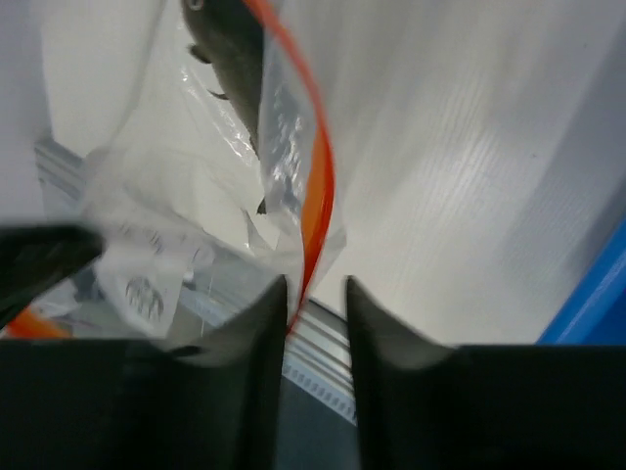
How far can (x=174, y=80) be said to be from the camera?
1.499 feet

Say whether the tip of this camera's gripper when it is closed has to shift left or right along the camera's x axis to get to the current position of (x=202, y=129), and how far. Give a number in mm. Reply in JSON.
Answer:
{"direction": "left", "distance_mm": 127}

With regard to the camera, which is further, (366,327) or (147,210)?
(147,210)

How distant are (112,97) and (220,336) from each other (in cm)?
54.6

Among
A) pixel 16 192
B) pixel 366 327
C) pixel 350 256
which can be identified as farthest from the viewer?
pixel 16 192

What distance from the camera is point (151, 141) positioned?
52.0 cm

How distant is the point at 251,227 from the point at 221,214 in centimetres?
5.0

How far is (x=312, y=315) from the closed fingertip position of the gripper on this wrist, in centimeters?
34.5

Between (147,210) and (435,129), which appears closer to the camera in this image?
(435,129)

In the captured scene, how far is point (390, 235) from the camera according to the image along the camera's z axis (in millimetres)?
385

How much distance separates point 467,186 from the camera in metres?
0.331

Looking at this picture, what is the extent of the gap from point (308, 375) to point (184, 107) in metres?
0.386

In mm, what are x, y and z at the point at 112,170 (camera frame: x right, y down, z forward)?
(-303, -87, 592)

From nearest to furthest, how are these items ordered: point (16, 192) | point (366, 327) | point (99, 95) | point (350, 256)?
point (366, 327), point (350, 256), point (99, 95), point (16, 192)

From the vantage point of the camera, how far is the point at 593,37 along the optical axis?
0.256 metres

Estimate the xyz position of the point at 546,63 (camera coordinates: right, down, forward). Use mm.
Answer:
(173, -118, 273)

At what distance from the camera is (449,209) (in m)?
0.346

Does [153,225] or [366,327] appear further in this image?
[153,225]

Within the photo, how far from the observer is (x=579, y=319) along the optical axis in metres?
0.203

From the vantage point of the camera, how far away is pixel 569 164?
0.287m

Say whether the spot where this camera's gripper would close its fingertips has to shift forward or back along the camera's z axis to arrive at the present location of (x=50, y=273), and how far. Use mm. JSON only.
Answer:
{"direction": "back", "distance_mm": 33}

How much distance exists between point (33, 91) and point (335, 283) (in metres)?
0.590

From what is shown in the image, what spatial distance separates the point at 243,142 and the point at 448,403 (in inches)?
16.61

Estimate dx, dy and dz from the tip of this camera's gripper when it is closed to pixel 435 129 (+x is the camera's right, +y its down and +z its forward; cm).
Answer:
(11.0, -10.1, 17.8)

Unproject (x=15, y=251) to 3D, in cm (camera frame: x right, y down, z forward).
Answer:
(-8.3, 0.7, 10.8)

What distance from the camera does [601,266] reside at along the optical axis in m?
0.192

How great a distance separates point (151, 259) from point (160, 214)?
0.222 ft
